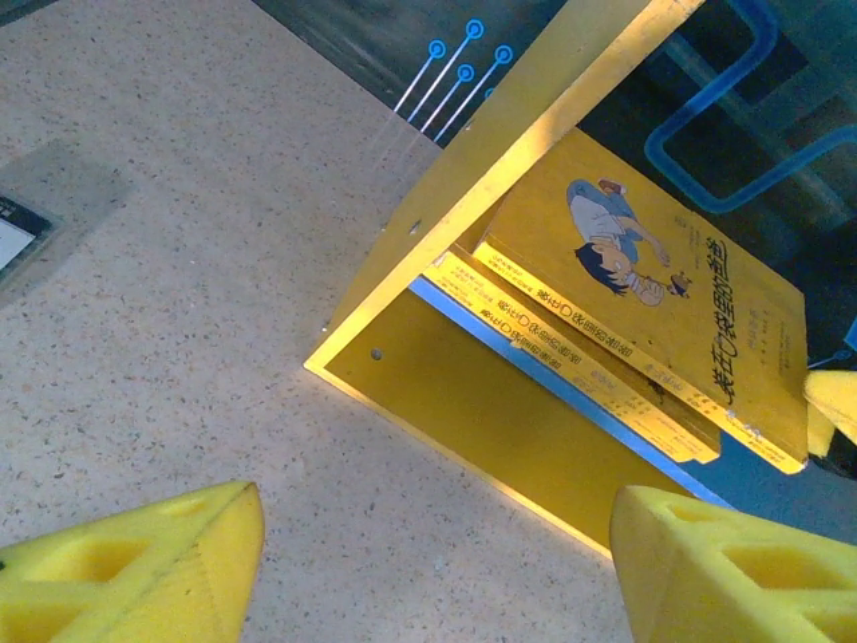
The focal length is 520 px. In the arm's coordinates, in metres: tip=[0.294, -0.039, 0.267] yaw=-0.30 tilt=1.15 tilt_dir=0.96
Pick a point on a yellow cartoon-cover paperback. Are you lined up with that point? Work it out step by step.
Yellow cartoon-cover paperback: at (584, 233)
Where the gripper would land if it went straight down: (161, 602)
Error right in the picture ≈ 0.138 m
Error up in the picture ≈ 0.182 m
Picture right, in the arm's axes = (cos(yaw), sin(yaw)) = (cos(-0.30), sin(-0.30)) = (0.955, -0.296)
Picture up, in the arm's axes = (-sin(yaw), cos(yaw)) = (0.296, 0.955)
Move = error right · picture right + error up · picture up = 0.138 · (0.955, -0.296) + 0.182 · (0.296, 0.955) = (0.186, 0.133) m
New position = tip + move = (0.294, -0.039) + (0.186, 0.133) = (0.480, 0.094) m
Distance to move = √(0.186² + 0.133²) = 0.229 m
Lined up (within 0.02 m)? 0.229 ≥ 0.02, so no
